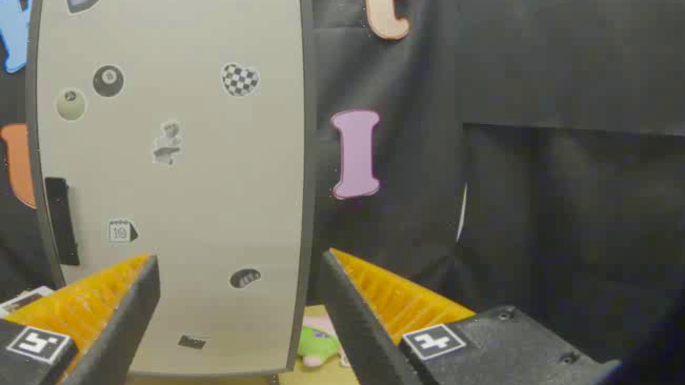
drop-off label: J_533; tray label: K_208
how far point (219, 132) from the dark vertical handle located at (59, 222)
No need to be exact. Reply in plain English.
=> About 258mm apart.
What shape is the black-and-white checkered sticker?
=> The checkered sticker is heart-shaped.
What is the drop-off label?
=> J_533
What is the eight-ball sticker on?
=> The pale door panel
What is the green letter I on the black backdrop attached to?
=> The letter I is purple rather than green, and it is on the black sheeting.
